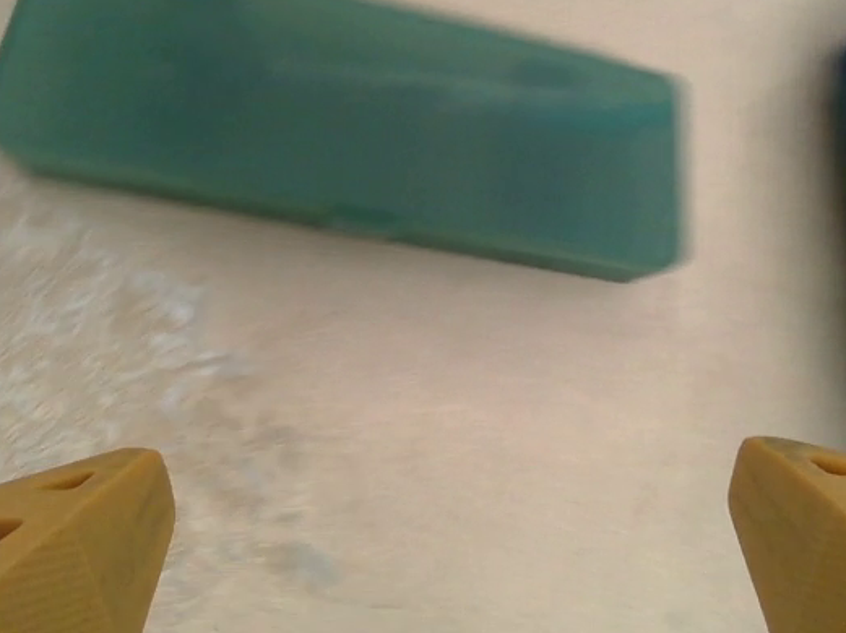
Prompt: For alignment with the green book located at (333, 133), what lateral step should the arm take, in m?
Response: Compared with the fingertips, the green book located at (333, 133) sits off to the side by 0.033 metres to the left.

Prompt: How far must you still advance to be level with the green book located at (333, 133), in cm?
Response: In the pointing direction, the distance still to close between the jaws and the green book located at (333, 133) is 10.3 centimetres.

